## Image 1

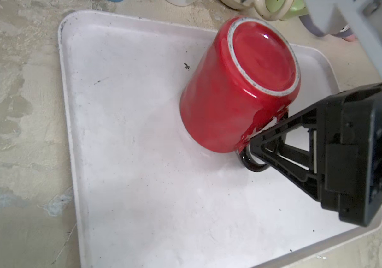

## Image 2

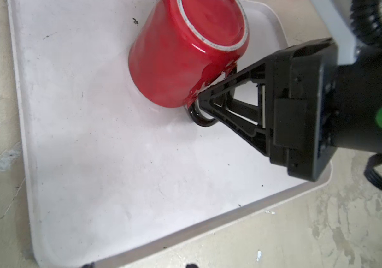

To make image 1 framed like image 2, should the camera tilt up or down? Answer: down
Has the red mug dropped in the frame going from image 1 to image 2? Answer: no
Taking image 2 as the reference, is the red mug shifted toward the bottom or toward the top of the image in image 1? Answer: toward the bottom
